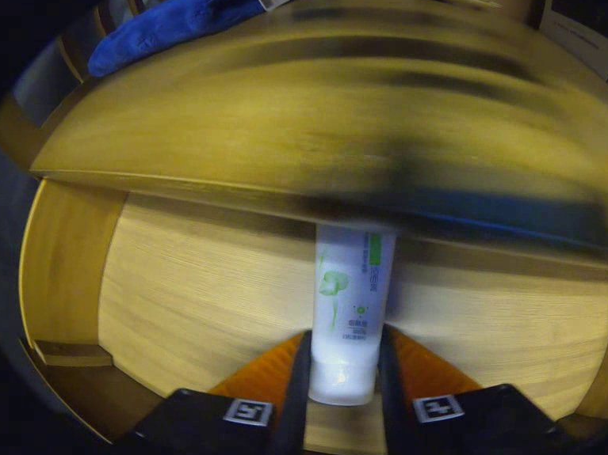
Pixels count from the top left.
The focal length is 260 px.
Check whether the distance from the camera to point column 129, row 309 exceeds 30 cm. no
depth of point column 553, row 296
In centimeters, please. 12.4 cm
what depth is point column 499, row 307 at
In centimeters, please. 13.5 cm
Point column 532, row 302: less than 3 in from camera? no
